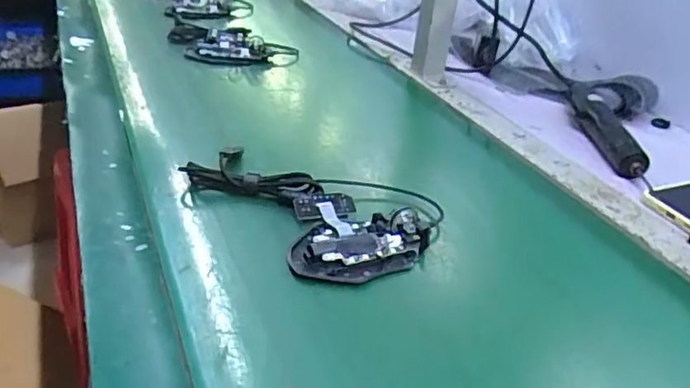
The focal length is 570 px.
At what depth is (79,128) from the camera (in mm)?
576

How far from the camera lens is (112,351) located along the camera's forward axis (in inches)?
13.59

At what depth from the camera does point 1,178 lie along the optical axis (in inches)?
54.41

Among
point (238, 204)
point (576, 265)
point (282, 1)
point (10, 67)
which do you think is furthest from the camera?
point (10, 67)

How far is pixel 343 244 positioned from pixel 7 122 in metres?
1.217

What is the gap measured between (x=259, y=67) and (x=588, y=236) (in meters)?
0.489

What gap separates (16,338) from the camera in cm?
87.6

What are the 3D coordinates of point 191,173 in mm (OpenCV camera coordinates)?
(-136, -18, 505)

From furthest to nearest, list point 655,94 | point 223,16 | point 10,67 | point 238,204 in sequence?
point 10,67, point 223,16, point 655,94, point 238,204

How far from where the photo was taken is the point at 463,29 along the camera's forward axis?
41.17 inches

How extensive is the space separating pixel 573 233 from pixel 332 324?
289 millimetres

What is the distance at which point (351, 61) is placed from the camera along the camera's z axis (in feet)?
3.254

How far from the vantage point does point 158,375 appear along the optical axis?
1.082ft

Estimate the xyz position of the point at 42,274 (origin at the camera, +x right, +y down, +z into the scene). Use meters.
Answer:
(-0.769, 0.205, 1.456)

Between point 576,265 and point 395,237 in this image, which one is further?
point 576,265

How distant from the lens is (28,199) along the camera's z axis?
149.2 cm

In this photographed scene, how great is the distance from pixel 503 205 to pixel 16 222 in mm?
1323

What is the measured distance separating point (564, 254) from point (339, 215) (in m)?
0.246

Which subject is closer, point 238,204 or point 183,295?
point 183,295

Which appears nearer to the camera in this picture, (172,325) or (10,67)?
(172,325)

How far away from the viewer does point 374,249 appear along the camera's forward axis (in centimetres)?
43.8

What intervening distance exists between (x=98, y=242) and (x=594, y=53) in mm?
740

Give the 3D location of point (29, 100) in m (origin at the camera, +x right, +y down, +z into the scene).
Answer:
(-0.760, -0.226, 1.380)
